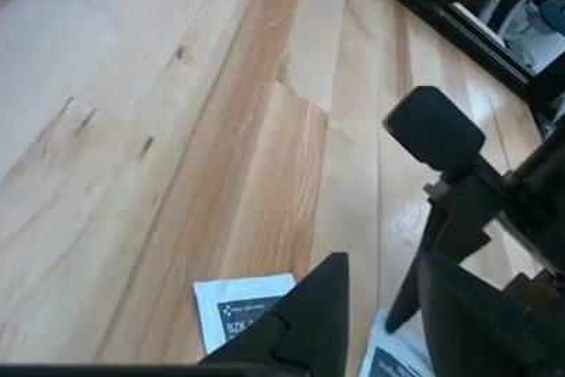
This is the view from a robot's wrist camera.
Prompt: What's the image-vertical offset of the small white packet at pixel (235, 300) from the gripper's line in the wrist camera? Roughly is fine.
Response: 5 cm down

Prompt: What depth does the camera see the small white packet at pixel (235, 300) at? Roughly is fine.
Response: 19 cm

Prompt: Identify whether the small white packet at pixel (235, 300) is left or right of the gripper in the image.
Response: left

